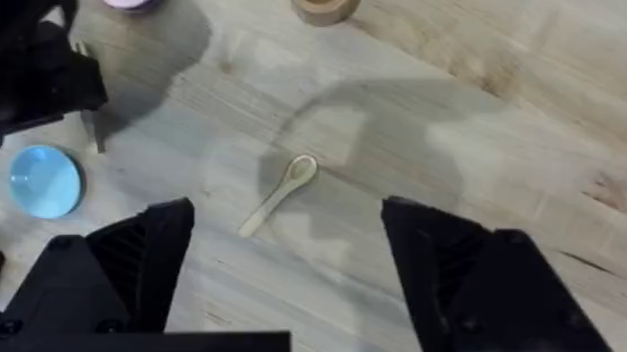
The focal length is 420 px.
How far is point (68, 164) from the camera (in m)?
0.433
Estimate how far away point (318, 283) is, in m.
0.442
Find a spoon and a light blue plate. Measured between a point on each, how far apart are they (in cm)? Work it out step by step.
Spoon: at (300, 173), depth ≈ 42.1 cm
Light blue plate: at (43, 174), depth ≈ 44.2 cm
Difference across the image ≈ 27.2 cm
Depth difference = 44.2 − 42.1 = 2.1 cm
Distance = √(difference across the image² + depth difference²) = √(27.2² + 2.1²) = 27.3 cm
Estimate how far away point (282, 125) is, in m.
0.415
